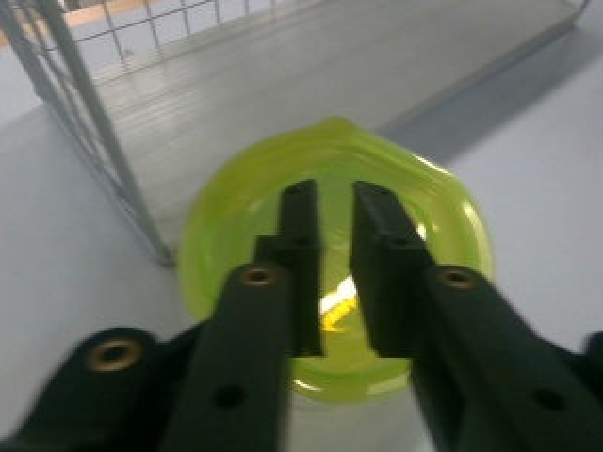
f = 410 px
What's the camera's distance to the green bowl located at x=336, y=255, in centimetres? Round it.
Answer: 17 cm.
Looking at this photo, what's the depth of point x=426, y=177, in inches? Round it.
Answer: 6 in.
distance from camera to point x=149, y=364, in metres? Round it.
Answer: 0.06 m.
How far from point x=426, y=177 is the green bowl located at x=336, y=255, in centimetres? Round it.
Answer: 5 cm.
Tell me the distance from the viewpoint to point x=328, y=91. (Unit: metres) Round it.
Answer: 0.26 m.
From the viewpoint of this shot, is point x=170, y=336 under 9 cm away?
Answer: No.
